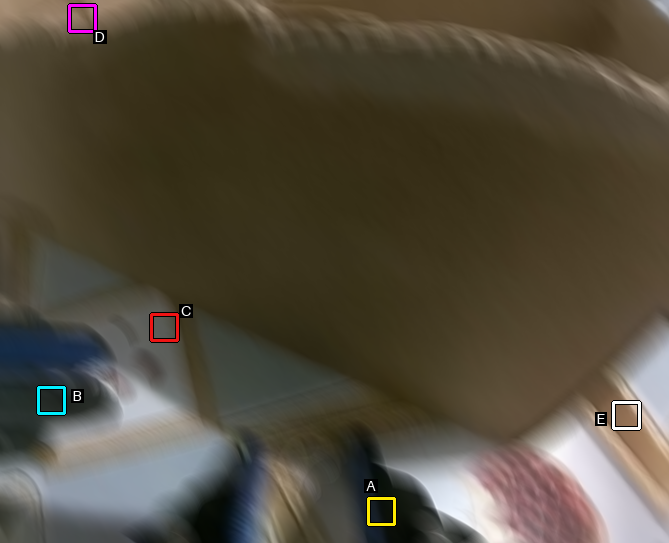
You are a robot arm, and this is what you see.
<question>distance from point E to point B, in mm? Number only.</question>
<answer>215</answer>
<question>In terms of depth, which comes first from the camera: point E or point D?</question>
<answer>point E</answer>
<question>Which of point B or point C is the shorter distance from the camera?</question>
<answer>point B</answer>
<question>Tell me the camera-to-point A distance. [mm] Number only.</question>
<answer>76</answer>
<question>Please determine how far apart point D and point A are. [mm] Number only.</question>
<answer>297</answer>
